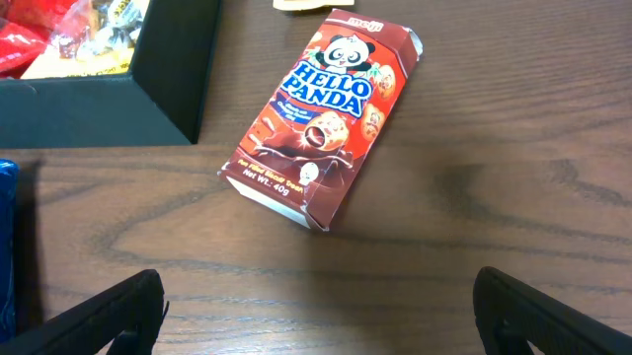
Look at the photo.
> Along the tool's pointing axis, how far past the tip is the Hello Panda box at (292,166)? A rough figure will do. Say it as you would aloud.
ninety-two millimetres
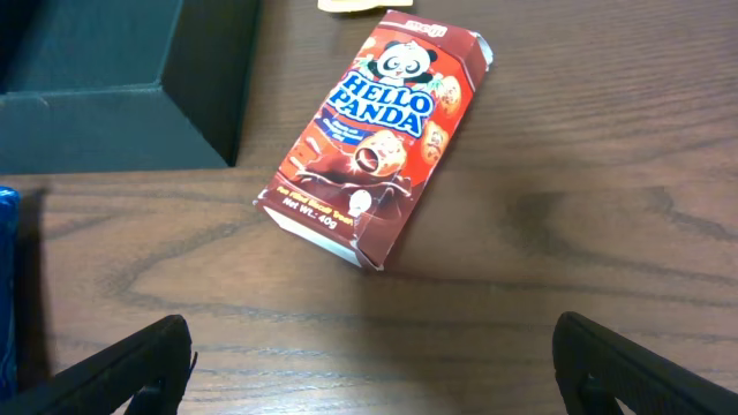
> Along the tool's pointing axis, how far past the tip is the Hello Panda box at (339,196)? A rough figure will do. Say it as you would aloud.
ninety-one millimetres
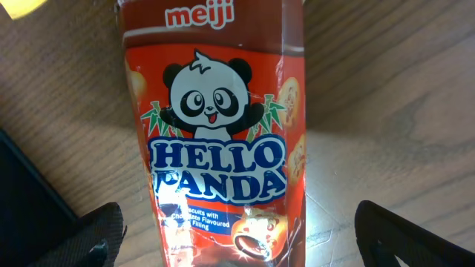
> Along the tool's pointing axis, how far past the tip is the Hello Panda box at (215,50)? A rough figure will do. Say it as you would aloud.
thirteen millimetres
